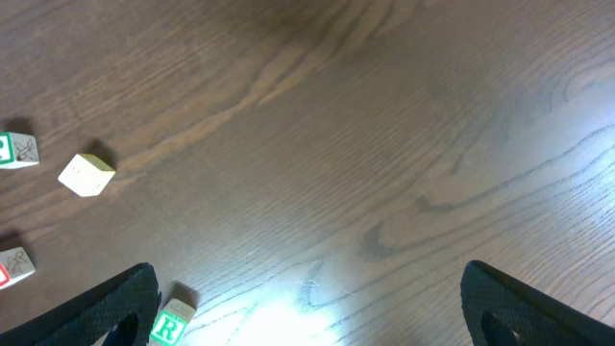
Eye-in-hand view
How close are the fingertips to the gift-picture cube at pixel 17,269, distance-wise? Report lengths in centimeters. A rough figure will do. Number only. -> 35
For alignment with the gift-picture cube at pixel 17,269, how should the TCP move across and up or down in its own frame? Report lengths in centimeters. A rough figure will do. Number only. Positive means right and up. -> [-28, -14]
